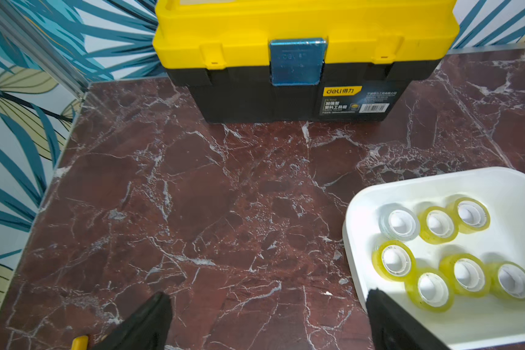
- left/right shift for the yellow tape roll @ <394, 261> (inches; positive means right): +6.9
- wrist-cam fingertip alignment to the toolbox @ <267, 60> (inches; use signs: + is right and up): +0.0, +3.9
- the yellow tape roll @ <394, 261> approach depth from fingertips (inches): 5.8
- forward distance from the gripper tips along the gripper's axis to the toolbox @ <267, 60> (inches): 8.9
